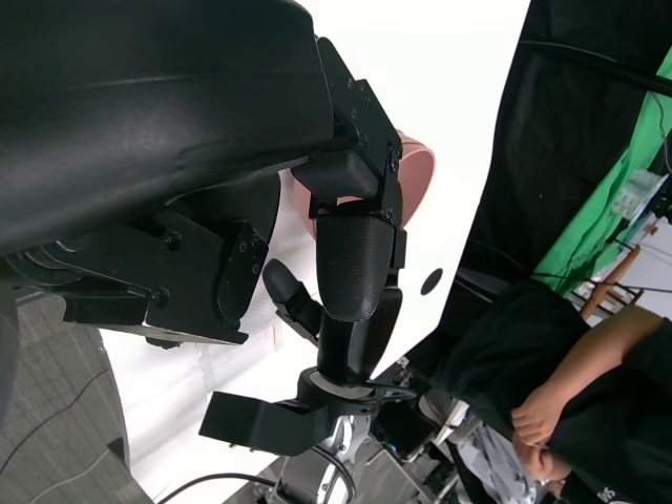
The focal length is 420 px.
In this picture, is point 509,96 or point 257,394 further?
point 509,96

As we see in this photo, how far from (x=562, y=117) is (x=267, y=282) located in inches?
28.98

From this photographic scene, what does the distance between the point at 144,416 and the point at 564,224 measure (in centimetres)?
87.0

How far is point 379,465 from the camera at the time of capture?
9.923 feet

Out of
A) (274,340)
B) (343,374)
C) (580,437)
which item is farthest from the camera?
(580,437)

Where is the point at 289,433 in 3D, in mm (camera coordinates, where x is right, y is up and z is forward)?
(-36, -123, 280)

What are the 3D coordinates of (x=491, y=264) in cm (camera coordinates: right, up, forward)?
(38.3, -3.1, 106.1)

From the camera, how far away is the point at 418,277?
2.230 feet

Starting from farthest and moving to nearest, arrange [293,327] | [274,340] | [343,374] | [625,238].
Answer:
[625,238]
[274,340]
[293,327]
[343,374]

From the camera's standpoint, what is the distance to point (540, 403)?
84.4 cm

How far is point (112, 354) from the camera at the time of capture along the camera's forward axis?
33.2cm

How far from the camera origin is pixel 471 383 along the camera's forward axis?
0.984 metres

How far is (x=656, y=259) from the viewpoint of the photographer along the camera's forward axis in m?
1.303

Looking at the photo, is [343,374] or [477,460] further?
[477,460]

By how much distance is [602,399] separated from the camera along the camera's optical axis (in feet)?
2.707

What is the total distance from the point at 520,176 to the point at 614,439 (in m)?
0.559

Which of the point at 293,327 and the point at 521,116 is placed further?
the point at 521,116

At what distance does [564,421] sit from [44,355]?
1242 millimetres

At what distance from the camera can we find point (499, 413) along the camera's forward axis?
0.955 m

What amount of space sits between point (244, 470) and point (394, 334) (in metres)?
0.330

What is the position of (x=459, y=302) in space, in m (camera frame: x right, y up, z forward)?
(0.282, -0.122, 1.000)

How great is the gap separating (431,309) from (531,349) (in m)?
0.290

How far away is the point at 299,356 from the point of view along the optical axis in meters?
0.557
